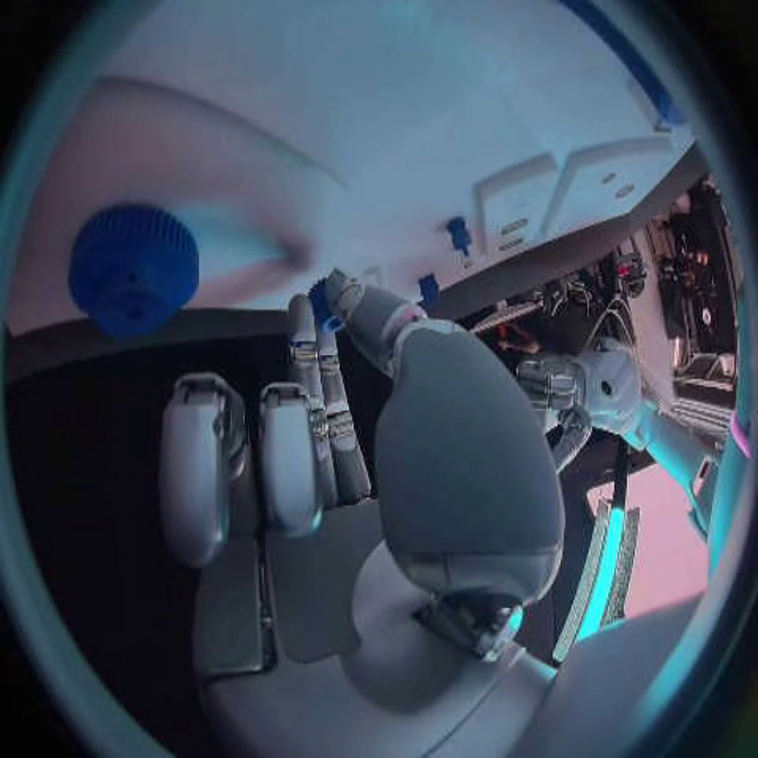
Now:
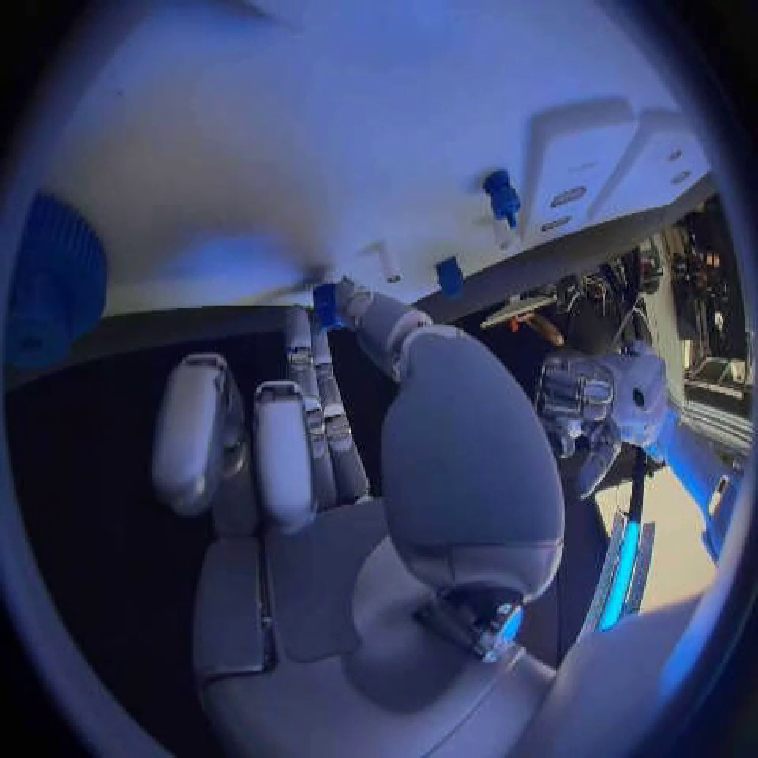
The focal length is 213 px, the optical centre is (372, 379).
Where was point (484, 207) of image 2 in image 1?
[446, 241]
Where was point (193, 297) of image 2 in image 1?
[244, 297]
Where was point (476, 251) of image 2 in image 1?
[448, 270]
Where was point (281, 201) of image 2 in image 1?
[320, 242]
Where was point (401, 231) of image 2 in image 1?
[391, 258]
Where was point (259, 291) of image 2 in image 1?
[289, 297]
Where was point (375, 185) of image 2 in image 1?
[375, 234]
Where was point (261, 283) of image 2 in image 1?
[292, 291]
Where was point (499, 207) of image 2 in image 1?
[457, 242]
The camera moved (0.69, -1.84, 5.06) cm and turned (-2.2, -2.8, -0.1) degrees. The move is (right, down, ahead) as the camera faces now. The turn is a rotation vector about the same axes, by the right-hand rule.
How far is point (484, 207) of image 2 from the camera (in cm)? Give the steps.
In image 1: (446, 241)
Lens distortion: too large to triangulate
Depth by eye ≈ 9.7 cm
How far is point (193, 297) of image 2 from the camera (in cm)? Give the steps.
In image 1: (244, 297)
Lens distortion: too large to triangulate
Depth by eye ≈ 8.3 cm
